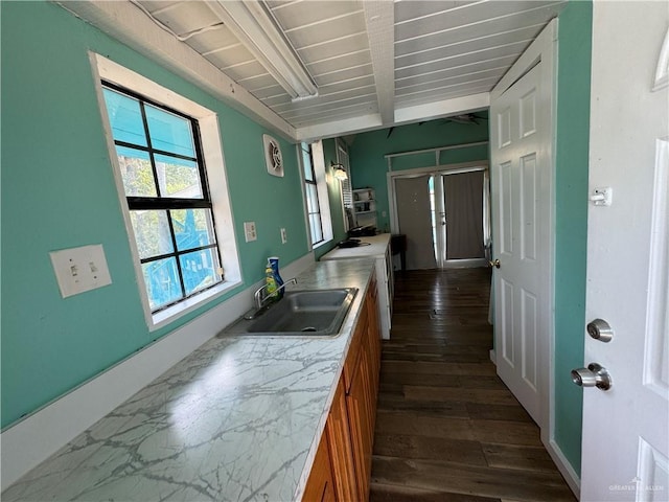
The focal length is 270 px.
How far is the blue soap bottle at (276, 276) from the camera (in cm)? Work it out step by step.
Endpoints: (272, 256), (281, 298)
Real span: about 26.3 cm
Apparent span = sqrt((281 - 272)^2 + (298 - 256)^2) = 43 px
Distance from the camera = focal length * real span / apparent span = 270 * 26.3 / 43 = 165.1 cm
